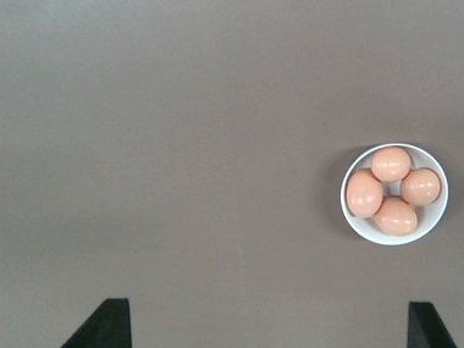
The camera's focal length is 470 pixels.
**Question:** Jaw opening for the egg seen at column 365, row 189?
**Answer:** Side to side, the width of the egg seen at column 365, row 189 is about 40 millimeters.

